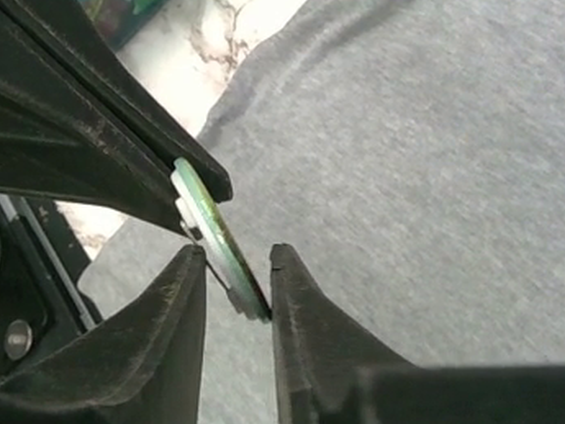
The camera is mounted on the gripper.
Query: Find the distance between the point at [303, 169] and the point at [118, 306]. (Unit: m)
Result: 0.170 meters
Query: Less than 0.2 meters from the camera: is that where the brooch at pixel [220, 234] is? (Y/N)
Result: Y
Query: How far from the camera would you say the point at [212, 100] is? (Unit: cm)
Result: 45.9 centimeters
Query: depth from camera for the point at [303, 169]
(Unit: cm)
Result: 40.0 centimeters
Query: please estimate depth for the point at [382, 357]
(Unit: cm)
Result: 8.5 centimeters
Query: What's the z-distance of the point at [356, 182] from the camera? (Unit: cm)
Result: 38.0 centimeters
